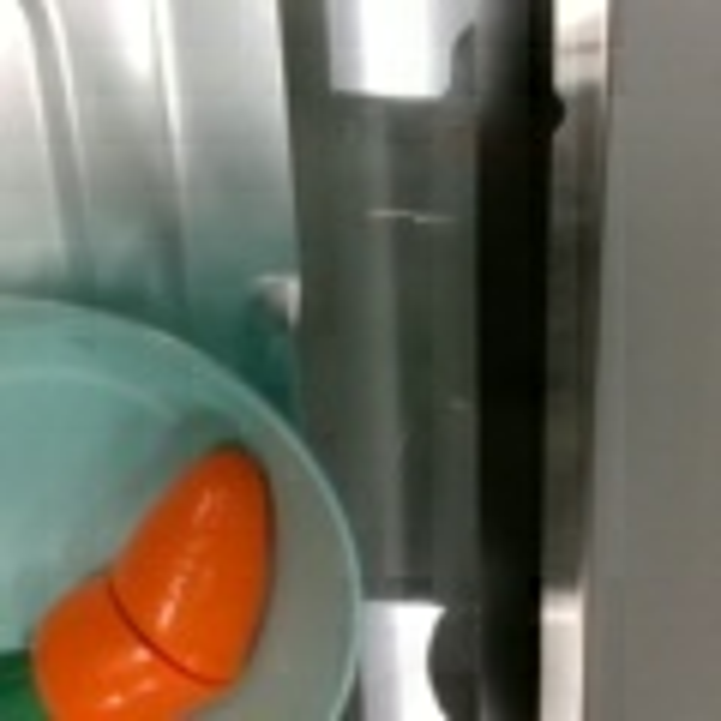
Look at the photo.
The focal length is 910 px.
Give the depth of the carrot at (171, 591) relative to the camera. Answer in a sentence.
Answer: The camera is separated from the carrot at (171, 591) by 19.2 cm.
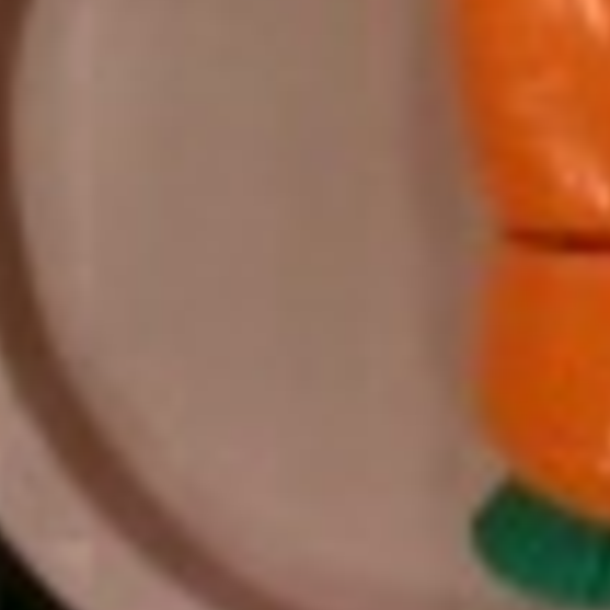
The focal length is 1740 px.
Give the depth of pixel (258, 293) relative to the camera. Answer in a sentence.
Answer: The camera is separated from pixel (258, 293) by 19.5 cm.
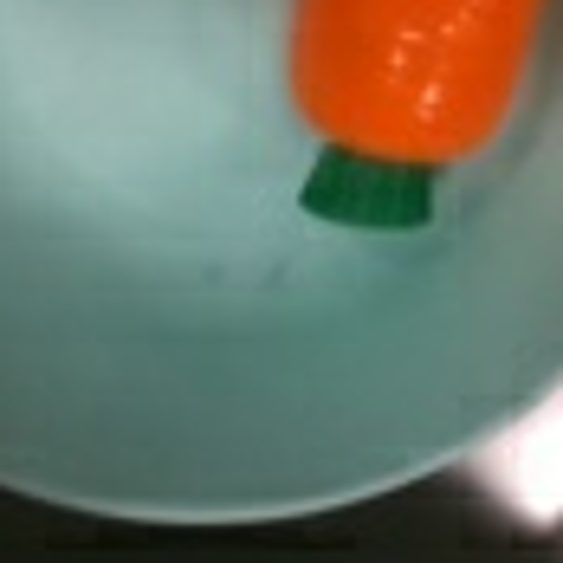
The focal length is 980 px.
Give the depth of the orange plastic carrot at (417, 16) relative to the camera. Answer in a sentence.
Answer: The camera is separated from the orange plastic carrot at (417, 16) by 13.2 cm.
